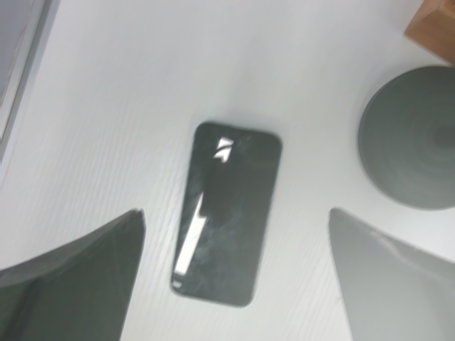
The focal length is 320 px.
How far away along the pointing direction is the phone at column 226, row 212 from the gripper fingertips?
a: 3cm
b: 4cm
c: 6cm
c
